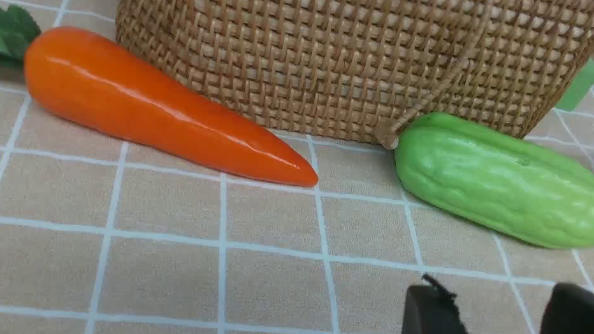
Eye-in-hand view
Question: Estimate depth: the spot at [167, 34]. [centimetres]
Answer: 28.5 centimetres from the camera.

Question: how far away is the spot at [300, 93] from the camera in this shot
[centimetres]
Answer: Close to 29.6 centimetres.

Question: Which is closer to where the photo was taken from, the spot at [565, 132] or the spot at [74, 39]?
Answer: That's the spot at [74, 39].

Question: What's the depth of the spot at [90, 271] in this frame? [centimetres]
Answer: I'd say 23.0 centimetres.

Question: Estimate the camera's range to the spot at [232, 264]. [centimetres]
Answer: Close to 25.4 centimetres.

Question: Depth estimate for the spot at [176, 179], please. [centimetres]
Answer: Roughly 27.9 centimetres from the viewpoint.

